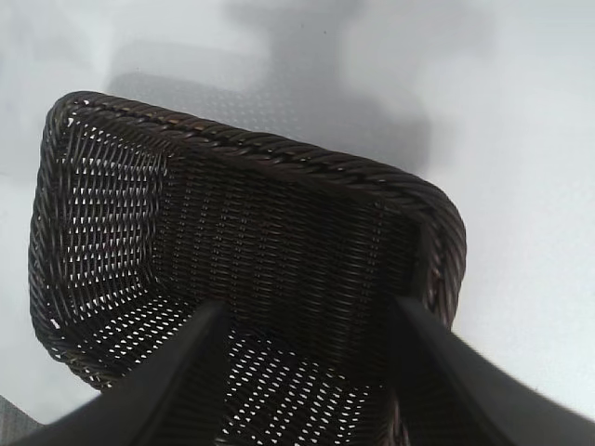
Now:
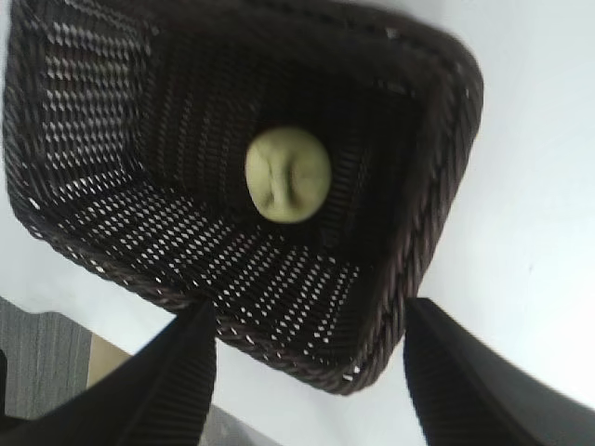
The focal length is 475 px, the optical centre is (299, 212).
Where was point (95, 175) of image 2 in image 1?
[113, 291]
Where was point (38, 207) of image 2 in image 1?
[59, 327]
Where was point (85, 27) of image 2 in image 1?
[108, 158]
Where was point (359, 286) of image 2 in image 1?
[370, 405]
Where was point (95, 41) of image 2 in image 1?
[117, 169]
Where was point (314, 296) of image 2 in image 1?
[324, 420]
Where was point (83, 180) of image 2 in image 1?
[101, 297]
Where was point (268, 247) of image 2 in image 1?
[277, 364]
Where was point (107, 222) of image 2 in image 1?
[123, 341]
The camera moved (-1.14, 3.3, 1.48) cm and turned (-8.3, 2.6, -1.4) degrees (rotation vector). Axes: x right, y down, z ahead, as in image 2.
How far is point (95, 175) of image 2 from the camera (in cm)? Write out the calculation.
In image 1: (113, 291)
Lens distortion: small
Without the rotation = (113, 291) rotated by (8.3, -2.6, 1.4) degrees = (89, 217)
Disparity in y = 217 - 175 = 42 px
Pixels from centre = 217 - 212 = 5 px
Depth = (focal length * move down - pixels from centre * move ahead) / disparity = (475 * 3.3 - 5 * 1.48) / 42 = (1567.5 - 7.4) / 42 = 1560.1 / 42 = 37.1 cm
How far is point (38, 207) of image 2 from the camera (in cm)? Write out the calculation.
In image 1: (59, 327)
Lens distortion: small
Without the rotation = (59, 327) rotated by (8.3, -2.6, 1.4) degrees = (35, 252)
Disparity in y = 252 - 207 = 45 px
Pixels from centre = 252 - 212 = 40 px
Depth = (focal length * move down - pixels from centre * move ahead) / disparity = (475 * 3.3 - 40 * 1.48) / 45 = (1567.5 - 59.2) / 45 = 1508.3 / 45 = 33.5 cm
